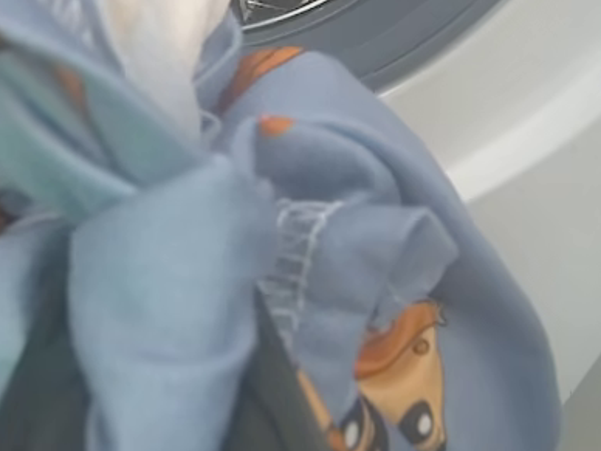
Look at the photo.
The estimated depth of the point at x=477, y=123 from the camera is 15 inches.
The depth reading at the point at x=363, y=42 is 14 inches.
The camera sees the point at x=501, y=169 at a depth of 15 inches.
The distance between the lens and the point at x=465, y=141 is 15 inches.
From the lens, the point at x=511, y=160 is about 15 inches away.
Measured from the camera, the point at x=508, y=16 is 14 inches away.
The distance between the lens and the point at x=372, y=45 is 14 inches.
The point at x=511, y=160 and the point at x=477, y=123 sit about 1 inch from each other.
